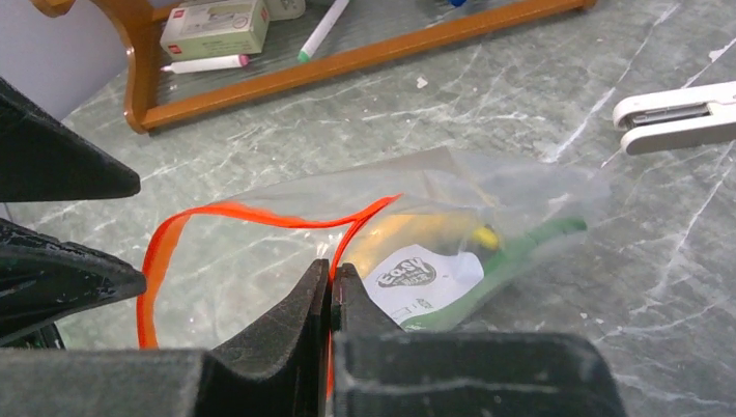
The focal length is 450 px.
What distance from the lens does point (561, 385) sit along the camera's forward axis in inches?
1.25

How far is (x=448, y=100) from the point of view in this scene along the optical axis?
437 millimetres

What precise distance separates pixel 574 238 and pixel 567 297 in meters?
0.05

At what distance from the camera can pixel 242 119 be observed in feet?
1.60

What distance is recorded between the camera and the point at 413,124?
1.425 feet

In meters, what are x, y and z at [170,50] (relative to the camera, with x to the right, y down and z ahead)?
(-0.222, -0.177, 0.496)

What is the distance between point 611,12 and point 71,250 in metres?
0.48

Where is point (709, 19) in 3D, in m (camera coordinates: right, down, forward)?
(0.304, -0.169, 0.411)

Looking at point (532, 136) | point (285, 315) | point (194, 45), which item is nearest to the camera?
point (285, 315)

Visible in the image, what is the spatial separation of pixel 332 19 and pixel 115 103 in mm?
292

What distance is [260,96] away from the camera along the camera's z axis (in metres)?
0.49

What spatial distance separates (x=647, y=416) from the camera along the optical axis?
11.70 inches

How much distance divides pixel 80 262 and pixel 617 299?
0.34 metres

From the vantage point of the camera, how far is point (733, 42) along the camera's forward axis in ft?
1.30

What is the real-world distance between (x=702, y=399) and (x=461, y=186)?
0.731ft

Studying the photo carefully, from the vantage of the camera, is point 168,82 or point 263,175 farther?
point 168,82

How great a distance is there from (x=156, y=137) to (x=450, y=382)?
1.781ft

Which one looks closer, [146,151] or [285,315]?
[285,315]

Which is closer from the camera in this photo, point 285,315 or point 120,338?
point 285,315

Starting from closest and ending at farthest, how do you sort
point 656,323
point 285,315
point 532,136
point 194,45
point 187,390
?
point 187,390 → point 285,315 → point 656,323 → point 532,136 → point 194,45

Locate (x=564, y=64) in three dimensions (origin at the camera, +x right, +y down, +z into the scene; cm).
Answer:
(18.2, -13.3, 42.5)

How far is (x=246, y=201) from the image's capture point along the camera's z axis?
1.441ft

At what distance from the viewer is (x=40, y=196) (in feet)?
0.66
